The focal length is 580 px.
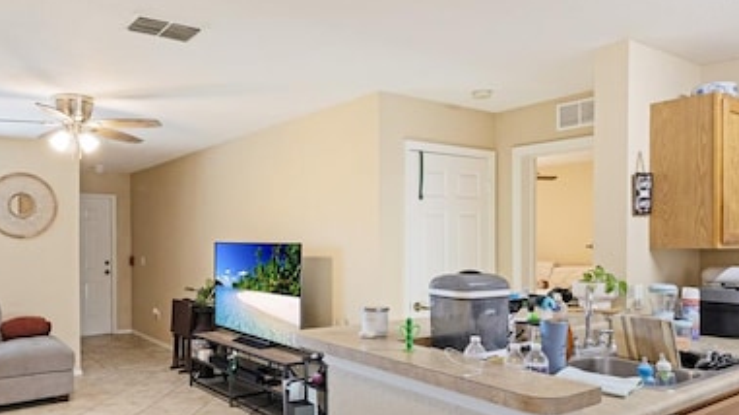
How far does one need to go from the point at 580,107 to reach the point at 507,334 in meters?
2.49

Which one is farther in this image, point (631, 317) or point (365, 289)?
point (365, 289)

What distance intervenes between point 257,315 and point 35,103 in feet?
7.52

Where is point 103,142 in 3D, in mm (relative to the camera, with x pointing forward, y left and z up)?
(5666, 2702, 663)

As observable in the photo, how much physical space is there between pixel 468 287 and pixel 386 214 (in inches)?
77.7

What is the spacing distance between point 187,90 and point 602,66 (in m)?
2.43

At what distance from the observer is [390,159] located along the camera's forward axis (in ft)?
13.2

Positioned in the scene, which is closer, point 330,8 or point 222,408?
point 330,8

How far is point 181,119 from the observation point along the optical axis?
15.3 ft

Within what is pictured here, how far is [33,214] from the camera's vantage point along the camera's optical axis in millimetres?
5336

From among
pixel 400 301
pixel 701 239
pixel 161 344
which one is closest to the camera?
pixel 701 239

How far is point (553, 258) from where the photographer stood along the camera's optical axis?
7.57 m

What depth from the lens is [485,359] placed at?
5.90 feet

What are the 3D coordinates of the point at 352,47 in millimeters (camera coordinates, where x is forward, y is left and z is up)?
(3088, 106, 821)

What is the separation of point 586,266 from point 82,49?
618 cm

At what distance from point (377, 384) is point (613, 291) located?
1.57 meters

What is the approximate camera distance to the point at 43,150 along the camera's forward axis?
17.7 feet

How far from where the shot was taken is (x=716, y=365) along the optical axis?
2.37m

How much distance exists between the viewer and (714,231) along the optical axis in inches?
119

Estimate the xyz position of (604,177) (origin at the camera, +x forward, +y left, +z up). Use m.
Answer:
(3.21, -1.18, 0.14)

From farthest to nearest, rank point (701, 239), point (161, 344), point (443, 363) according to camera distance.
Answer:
point (161, 344)
point (701, 239)
point (443, 363)

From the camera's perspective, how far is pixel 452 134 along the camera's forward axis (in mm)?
4485

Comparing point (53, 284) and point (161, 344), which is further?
point (161, 344)
